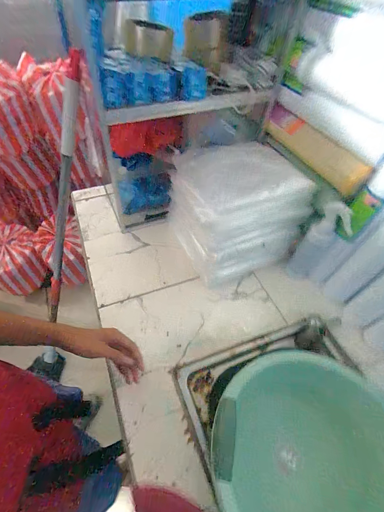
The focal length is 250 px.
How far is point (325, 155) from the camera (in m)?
0.564
